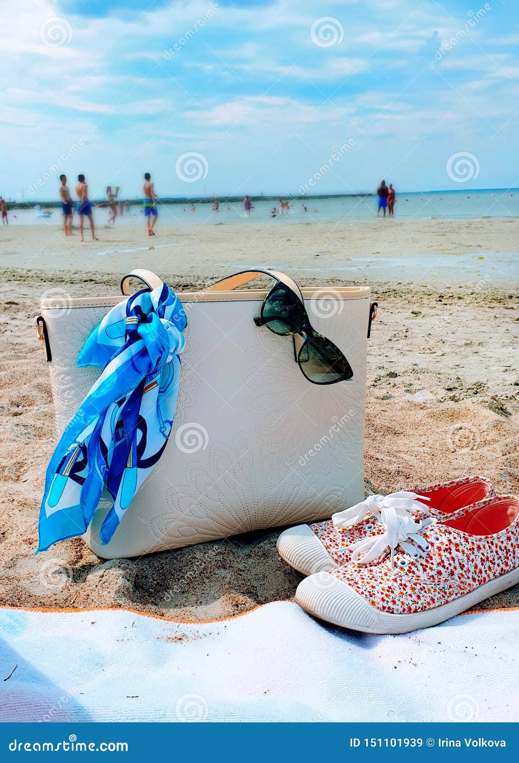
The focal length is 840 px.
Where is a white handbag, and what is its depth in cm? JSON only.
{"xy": [231, 416], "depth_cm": 88.3}
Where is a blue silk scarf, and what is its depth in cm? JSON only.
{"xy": [116, 416], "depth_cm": 82.2}
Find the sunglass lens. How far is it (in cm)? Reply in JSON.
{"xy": [323, 361], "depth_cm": 89.0}
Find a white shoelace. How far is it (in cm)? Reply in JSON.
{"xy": [376, 507], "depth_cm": 83.7}
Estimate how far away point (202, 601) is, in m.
0.825
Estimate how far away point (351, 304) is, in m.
0.911
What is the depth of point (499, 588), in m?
0.819
